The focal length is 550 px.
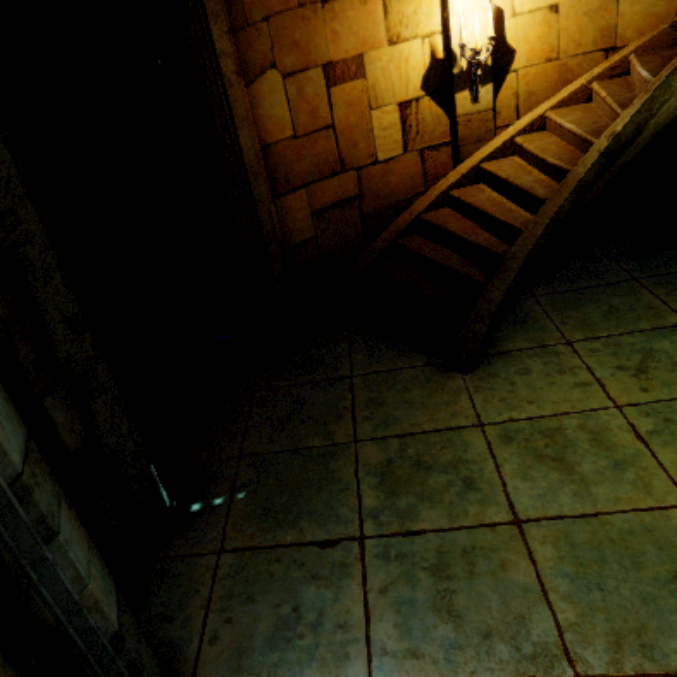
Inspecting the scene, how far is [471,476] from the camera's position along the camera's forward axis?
4518 millimetres

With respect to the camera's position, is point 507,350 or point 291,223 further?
point 291,223

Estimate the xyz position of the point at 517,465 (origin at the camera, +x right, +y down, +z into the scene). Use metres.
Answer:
(1.40, 1.02, 4.54)

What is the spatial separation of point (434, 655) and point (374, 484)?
4.89 feet

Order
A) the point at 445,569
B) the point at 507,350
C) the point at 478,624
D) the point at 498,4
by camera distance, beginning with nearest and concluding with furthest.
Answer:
the point at 478,624 < the point at 445,569 < the point at 507,350 < the point at 498,4

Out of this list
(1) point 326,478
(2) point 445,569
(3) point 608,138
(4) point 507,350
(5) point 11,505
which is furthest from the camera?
(4) point 507,350

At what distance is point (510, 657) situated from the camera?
10.6ft

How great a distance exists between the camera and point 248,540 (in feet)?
14.0

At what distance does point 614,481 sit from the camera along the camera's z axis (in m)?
4.26

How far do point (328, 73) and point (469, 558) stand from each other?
5577mm

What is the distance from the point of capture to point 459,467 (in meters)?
4.63

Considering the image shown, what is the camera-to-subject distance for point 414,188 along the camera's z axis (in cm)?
779

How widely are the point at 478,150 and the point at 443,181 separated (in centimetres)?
59

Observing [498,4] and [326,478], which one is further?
[498,4]

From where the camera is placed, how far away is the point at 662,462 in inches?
171

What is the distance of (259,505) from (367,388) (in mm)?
1811

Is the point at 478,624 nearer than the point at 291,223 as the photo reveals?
Yes

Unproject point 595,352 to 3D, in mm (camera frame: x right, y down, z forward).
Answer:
(2483, 148, 5715)

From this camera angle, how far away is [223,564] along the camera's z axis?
4.11 metres

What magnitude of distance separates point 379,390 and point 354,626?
2.63m

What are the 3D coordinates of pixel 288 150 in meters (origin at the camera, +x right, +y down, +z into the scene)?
(-0.63, -2.26, 6.70)

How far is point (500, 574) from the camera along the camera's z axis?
3713mm

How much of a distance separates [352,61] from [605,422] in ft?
16.2
